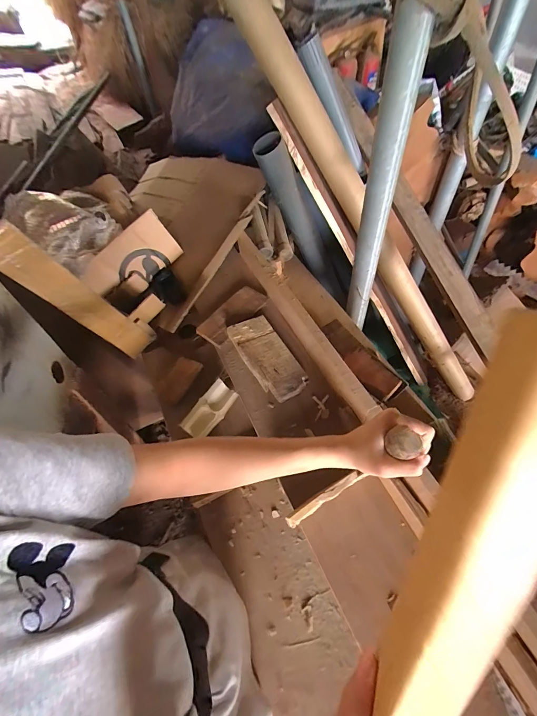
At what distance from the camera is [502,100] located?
1.643 feet

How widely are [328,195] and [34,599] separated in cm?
109.9

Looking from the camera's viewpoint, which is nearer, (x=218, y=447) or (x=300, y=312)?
(x=218, y=447)

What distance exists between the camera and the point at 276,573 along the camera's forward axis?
56.9 centimetres

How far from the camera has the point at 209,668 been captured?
0.298 metres

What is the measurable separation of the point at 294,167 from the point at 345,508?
0.860m

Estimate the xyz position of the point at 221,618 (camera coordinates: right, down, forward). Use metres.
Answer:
(-0.052, 0.288, 0.352)

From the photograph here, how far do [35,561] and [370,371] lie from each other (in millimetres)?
650

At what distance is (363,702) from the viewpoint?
0.172 metres

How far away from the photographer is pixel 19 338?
648mm

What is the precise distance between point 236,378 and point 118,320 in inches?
11.41

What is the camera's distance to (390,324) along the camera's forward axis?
3.850 feet

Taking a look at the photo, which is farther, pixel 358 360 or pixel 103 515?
pixel 358 360

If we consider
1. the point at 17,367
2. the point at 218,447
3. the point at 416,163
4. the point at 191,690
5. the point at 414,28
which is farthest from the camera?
the point at 416,163

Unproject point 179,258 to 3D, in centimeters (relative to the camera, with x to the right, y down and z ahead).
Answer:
(-25.4, -28.3, 90.3)

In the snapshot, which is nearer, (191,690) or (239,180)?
(191,690)

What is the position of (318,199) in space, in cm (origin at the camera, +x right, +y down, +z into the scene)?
(14.6, -46.1, 92.2)

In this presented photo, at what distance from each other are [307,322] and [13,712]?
0.624 m

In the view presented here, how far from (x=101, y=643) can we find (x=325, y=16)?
2.604 m

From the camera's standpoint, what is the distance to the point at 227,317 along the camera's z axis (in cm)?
79.9

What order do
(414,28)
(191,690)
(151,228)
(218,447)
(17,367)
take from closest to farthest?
1. (191,690)
2. (218,447)
3. (414,28)
4. (17,367)
5. (151,228)

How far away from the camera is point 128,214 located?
3.494 feet

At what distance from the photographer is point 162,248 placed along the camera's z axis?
86.3 cm
